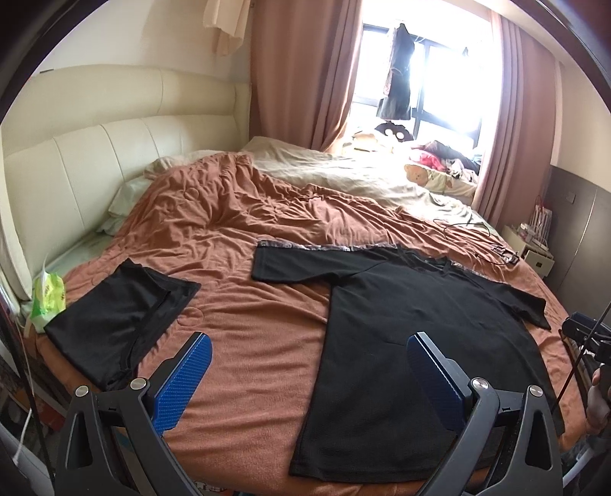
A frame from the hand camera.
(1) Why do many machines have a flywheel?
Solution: A flywheel stores rotational energy and helps keep the machine's speed steady.
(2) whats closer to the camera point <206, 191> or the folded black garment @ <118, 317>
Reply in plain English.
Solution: For point <206, 191> versus the folded black garment @ <118, 317>, closer to the camera is the folded black garment @ <118, 317>.
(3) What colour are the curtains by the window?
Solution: Dusty pink
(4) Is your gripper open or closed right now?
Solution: The gripper is open.
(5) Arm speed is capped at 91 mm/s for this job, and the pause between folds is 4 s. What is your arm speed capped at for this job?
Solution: 91 mm/s
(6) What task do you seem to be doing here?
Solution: Folding clothes on a bed
